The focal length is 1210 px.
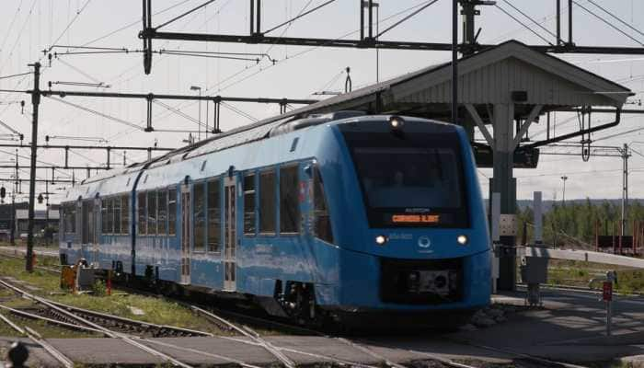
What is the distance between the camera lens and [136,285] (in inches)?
1334

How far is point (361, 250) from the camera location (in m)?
16.1

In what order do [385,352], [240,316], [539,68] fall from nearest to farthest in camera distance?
[385,352]
[240,316]
[539,68]

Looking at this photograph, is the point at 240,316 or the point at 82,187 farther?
the point at 82,187

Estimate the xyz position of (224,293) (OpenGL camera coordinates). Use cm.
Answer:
(-177, -197, -2192)

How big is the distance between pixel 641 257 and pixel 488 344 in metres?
40.3

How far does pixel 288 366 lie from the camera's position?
13539mm

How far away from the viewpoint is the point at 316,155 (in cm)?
1705

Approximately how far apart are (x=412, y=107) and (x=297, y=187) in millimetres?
9344

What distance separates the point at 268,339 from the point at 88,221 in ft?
71.9

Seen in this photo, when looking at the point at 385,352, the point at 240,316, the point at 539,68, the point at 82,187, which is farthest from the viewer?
the point at 82,187

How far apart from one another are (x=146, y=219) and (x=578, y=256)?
10185 mm

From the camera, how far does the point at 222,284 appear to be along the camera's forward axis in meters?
21.8

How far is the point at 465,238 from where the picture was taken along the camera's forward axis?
1667 centimetres

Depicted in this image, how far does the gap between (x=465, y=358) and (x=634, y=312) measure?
806 centimetres

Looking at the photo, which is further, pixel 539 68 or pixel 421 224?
pixel 539 68

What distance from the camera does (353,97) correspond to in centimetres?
2473

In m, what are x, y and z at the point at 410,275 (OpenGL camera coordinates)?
(1.19, -1.23, -16.23)

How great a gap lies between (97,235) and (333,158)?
68.1 ft

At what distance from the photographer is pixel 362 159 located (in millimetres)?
16625

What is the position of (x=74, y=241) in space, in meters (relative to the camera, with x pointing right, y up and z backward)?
(-8.30, -1.92, -40.53)

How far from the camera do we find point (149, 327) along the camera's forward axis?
64.9 ft

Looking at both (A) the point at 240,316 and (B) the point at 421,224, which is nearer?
(B) the point at 421,224
